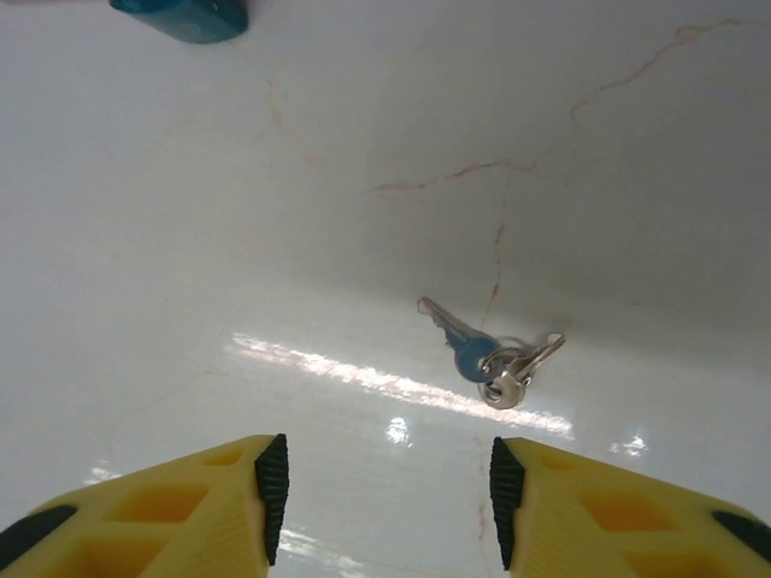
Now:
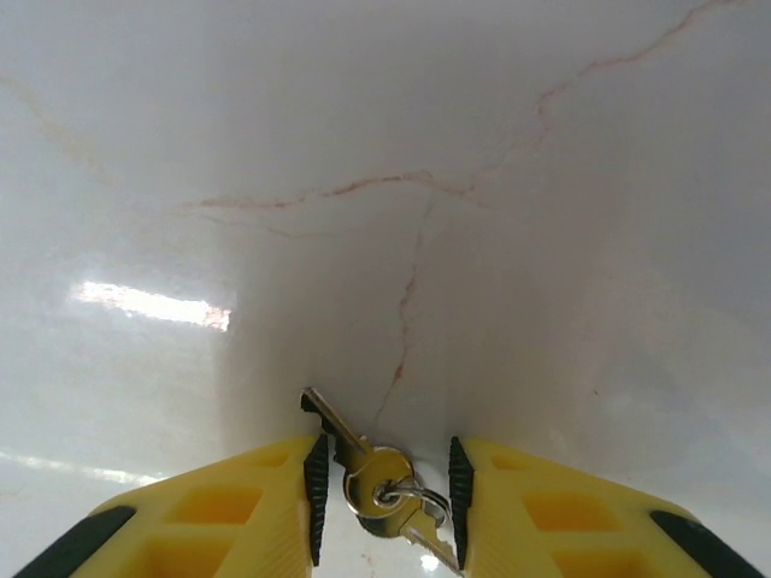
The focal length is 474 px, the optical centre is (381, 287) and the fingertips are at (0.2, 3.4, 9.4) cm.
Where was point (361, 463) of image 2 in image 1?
[464, 347]
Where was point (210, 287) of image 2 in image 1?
[380, 238]
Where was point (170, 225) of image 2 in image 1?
[360, 202]
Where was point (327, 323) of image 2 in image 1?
[446, 257]
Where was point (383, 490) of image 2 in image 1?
[482, 364]
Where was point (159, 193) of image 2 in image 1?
[355, 184]
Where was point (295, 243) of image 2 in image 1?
[430, 208]
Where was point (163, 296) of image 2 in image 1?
[353, 245]
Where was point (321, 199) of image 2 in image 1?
[445, 180]
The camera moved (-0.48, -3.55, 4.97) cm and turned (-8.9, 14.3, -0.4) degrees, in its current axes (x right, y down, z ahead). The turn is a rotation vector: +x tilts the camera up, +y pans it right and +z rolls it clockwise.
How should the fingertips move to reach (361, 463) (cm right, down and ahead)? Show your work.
Match in image 1: (464, 347)
Lens distortion: small
Without the rotation = (464, 347) rotated by (8.9, -14.3, 0.4) degrees = (344, 273)
Shift in y = 273 - 463 = -190 px
Pixels from centre = 273 - 287 = -14 px
Depth = (focal length * move down - pixels from centre * move ahead) / shift = (474 * (-3.55) - (-14) * 4.97) / (-190) = (-1682.7 - (-69.58)) / (-190) = -1613.12 / (-190) = 8.5 cm
Right of the camera = (x - centre x) * depth / focal length = (361 - 381) * 8.5 / 474 = -0.4 cm
Down from the camera = (y - centre y) * depth / focal length = (463 - 287) * 8.5 / 474 = 3.2 cm
Offset = (right, down, depth) - fingertips = (-0.4, 3.2, 8.5) - (0.2, 3.4, 9.4) = (-0.6, -0.2, -0.9) cm
Would closing now pinch that exact spot? yes
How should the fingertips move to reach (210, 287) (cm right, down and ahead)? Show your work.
Match in image 1: (380, 238)
Lens distortion: small
Without the rotation = (380, 238) rotated by (8.9, -14.3, 0.4) degrees = (258, 158)
Shift in y = 158 - 287 = -129 px
Pixels from centre = 158 - 287 = -129 px
Depth = (focal length * move down - pixels from centre * move ahead) / shift = (474 * (-3.55) - (-129) * 4.97) / (-129) = (-1682.7 - (-641.13)) / (-129) = -1041.57 / (-129) = 8.1 cm
Right of the camera = (x - centre x) * depth / focal length = (210 - 381) * 8.1 / 474 = -2.9 cm
Down from the camera = (y - centre y) * depth / focal length = (287 - 287) * 8.1 / 474 = 0.0 cm
Offset = (right, down, depth) - fingertips = (-2.9, 0.0, 8.1) - (0.2, 3.4, 9.4) = (-3.1, -3.4, -1.3) cm
Would closing now pinch that exact spot? no
